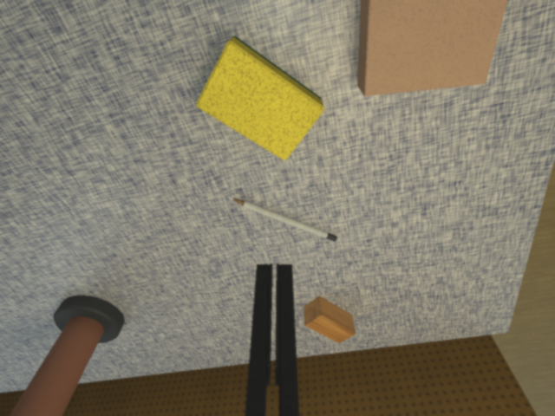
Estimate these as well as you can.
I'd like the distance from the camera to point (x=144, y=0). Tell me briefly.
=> Close to 0.230 m.
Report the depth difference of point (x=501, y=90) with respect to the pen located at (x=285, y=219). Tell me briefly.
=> -0.078 m, approximately.
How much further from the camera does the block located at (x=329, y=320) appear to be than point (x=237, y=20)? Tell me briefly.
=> Roughly 0.167 m.
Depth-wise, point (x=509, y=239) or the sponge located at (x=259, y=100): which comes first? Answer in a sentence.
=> The sponge located at (x=259, y=100) is closest.
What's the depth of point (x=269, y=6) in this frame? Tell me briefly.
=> About 0.231 m.
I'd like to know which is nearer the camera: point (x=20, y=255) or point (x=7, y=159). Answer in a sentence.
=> The nearer one is point (x=7, y=159).
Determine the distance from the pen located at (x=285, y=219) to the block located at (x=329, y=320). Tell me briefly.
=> Around 0.157 m.
